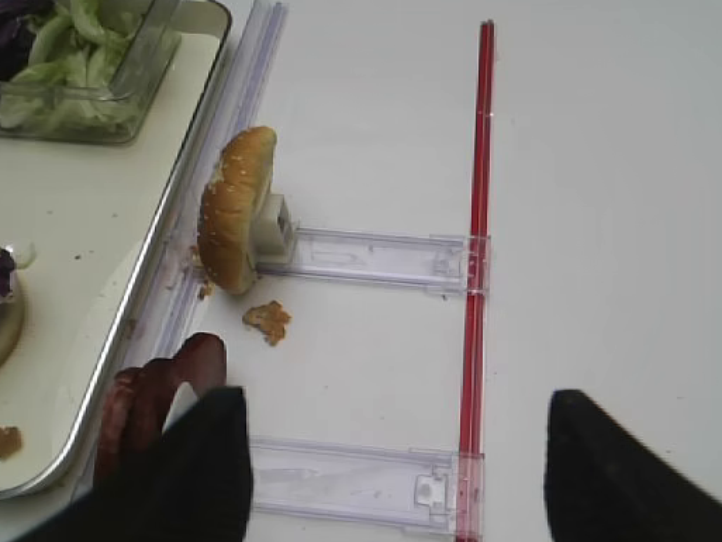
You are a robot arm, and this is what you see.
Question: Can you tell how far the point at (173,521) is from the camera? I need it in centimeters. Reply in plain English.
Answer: The point at (173,521) lies at roughly 8.7 centimeters from the camera.

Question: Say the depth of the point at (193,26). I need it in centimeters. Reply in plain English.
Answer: The point at (193,26) sits 51.4 centimeters from the camera.

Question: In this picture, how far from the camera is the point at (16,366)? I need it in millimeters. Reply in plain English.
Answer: Along the camera's viewing axis, the point at (16,366) is 374 millimeters out.

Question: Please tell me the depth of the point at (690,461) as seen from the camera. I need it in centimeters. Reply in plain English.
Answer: Looking through the camera, the point at (690,461) is about 33.1 centimeters away.

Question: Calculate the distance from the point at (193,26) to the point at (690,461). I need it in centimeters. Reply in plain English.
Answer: As the crow flies, the point at (193,26) to the point at (690,461) is 43.5 centimeters.

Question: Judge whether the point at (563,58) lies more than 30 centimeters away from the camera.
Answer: Yes

